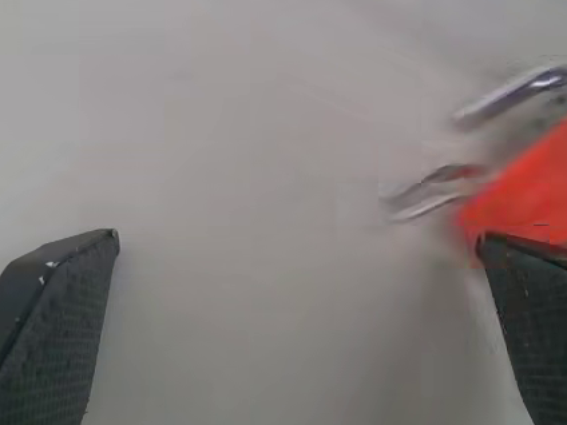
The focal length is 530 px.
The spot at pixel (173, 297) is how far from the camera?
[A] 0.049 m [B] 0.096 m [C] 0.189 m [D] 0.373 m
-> B
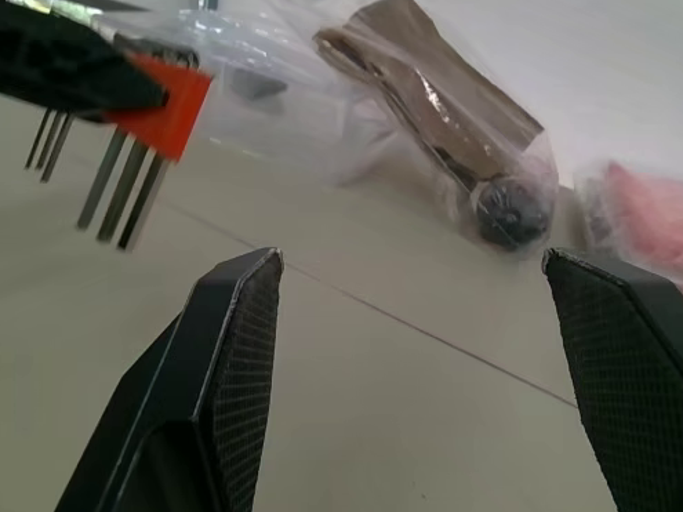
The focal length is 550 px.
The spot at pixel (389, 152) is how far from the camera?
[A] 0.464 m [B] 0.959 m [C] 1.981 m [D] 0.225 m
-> A
